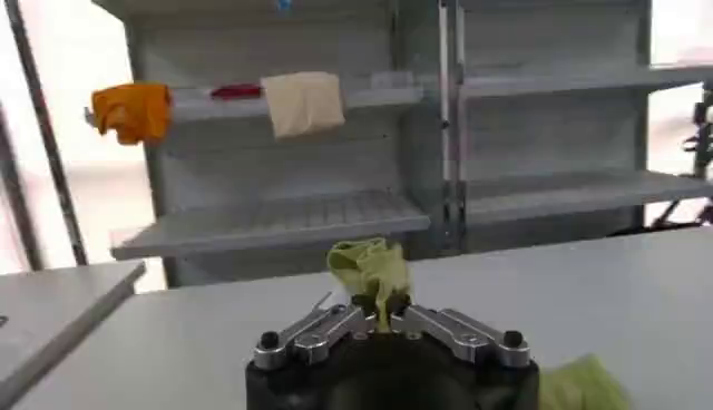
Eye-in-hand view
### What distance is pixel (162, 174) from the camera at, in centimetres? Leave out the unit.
132.9

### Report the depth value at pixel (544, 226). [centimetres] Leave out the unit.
151.2

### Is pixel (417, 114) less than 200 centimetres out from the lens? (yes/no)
yes

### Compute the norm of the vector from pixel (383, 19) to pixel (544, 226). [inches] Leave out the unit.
40.7

